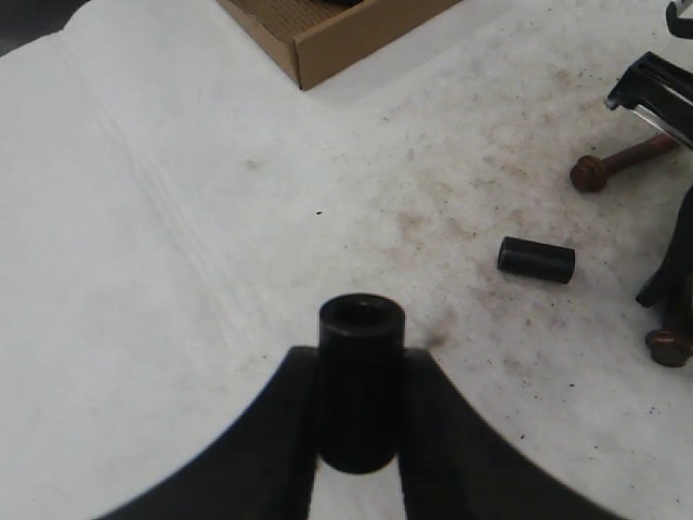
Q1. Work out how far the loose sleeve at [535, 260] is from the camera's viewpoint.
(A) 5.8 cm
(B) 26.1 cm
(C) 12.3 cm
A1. B

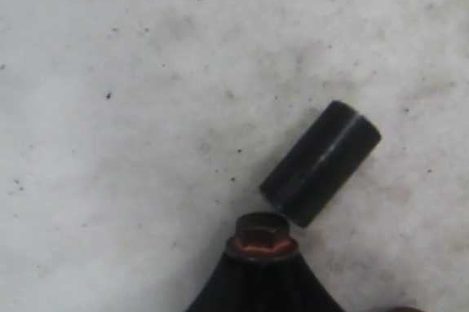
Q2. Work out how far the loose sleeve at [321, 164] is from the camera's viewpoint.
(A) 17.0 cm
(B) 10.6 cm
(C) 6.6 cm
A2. B

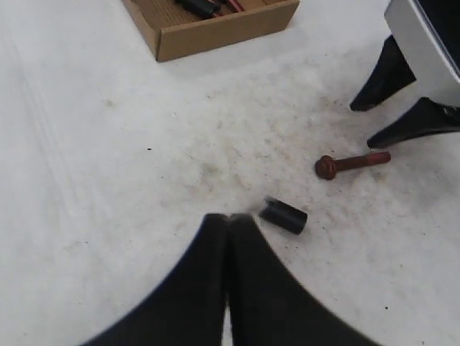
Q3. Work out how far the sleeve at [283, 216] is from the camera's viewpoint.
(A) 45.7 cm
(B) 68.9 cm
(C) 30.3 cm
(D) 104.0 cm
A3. C

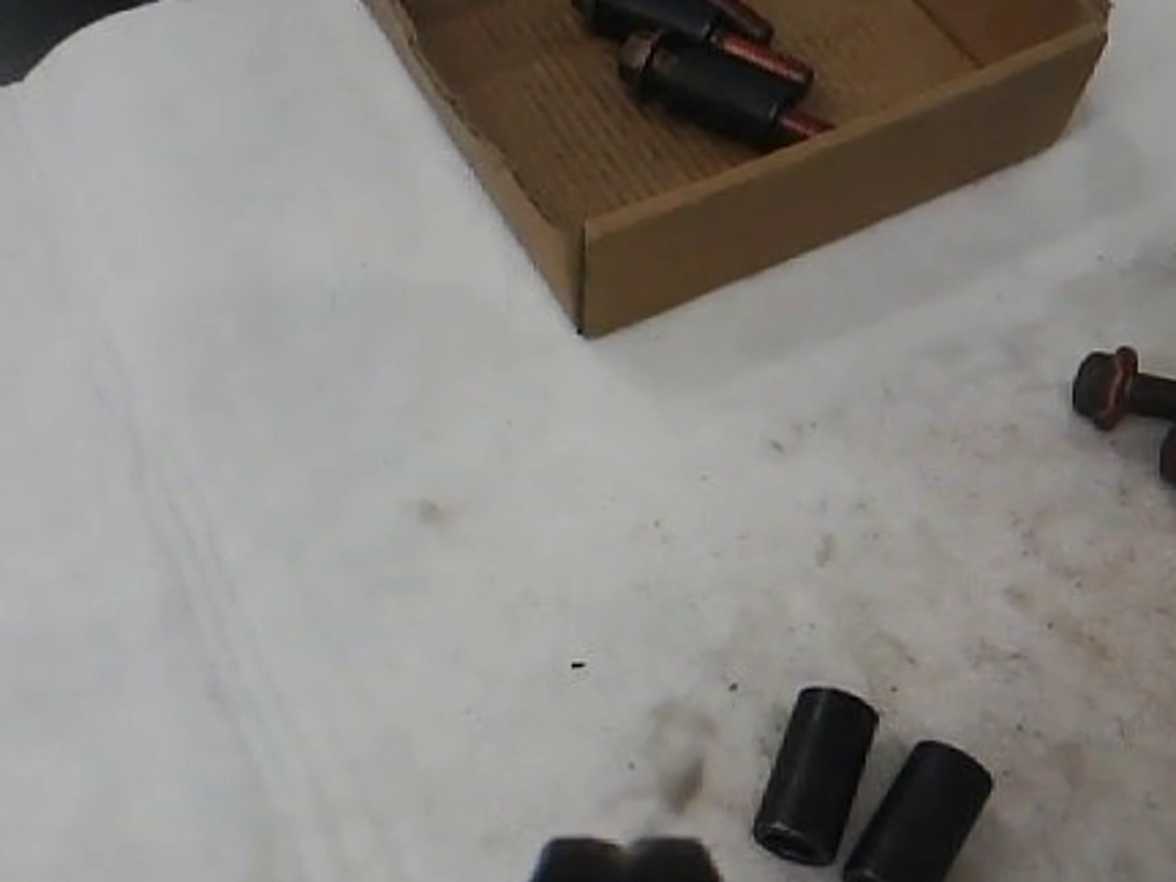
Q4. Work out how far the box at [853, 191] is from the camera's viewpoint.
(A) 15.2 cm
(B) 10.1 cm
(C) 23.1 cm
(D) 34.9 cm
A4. D

